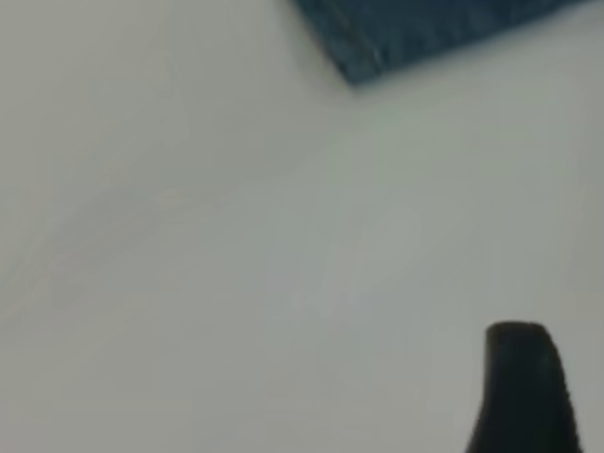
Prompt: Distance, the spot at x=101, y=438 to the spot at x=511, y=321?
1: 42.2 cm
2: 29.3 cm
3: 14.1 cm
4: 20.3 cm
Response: 4

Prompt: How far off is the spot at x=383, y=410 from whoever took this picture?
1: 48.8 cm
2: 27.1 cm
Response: 1

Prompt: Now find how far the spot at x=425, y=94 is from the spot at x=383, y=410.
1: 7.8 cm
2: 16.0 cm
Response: 2

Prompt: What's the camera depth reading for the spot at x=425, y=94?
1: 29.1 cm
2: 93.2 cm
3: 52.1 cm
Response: 3

